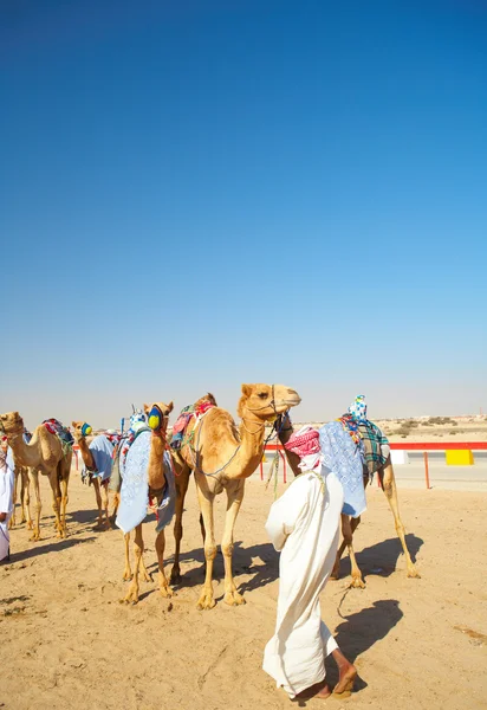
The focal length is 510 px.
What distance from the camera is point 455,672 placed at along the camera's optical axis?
434 centimetres

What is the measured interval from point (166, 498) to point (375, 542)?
14.0 ft

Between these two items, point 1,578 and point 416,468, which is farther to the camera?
point 416,468

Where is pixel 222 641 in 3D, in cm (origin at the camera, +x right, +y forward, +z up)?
(-21, 510, -285)

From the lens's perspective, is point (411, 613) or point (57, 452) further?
point (57, 452)

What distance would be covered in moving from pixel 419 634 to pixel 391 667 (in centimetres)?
82

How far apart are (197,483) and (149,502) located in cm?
66

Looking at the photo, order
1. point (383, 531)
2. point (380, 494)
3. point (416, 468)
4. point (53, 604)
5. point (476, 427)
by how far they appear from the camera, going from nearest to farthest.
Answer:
point (53, 604)
point (383, 531)
point (380, 494)
point (416, 468)
point (476, 427)

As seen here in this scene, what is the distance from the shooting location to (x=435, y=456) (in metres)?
25.3

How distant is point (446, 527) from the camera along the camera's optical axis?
9.62m

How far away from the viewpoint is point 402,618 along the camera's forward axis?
5.53 meters

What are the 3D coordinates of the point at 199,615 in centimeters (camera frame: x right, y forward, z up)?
(-51, 585, -298)

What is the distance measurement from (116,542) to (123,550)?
0.74m

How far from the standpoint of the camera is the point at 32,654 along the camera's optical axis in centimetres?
495

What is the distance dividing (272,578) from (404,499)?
6550 mm

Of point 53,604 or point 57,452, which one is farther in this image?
point 57,452

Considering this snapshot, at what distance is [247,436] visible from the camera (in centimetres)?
563

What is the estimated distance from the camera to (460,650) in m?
4.73

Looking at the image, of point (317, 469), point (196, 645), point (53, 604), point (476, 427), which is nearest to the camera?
point (317, 469)

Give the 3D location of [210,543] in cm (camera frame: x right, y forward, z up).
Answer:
(-41, 649, -239)

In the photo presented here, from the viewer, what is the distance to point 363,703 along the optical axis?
153 inches

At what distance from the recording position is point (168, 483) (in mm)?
6578

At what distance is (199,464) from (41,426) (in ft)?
17.9
